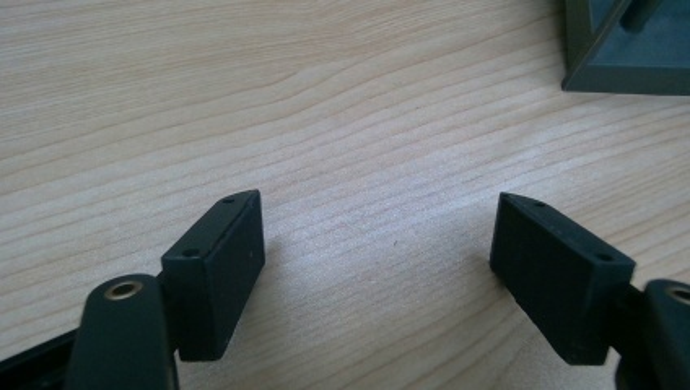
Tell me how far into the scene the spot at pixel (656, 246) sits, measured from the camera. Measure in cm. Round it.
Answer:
11
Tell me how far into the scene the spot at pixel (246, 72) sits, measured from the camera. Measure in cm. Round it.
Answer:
15
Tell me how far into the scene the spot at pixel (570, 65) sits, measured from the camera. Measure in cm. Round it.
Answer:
15
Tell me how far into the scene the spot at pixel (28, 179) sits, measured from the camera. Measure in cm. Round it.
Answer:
12
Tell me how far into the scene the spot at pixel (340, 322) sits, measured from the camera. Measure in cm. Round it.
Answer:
10
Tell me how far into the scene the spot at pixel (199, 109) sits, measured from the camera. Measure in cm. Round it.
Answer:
14
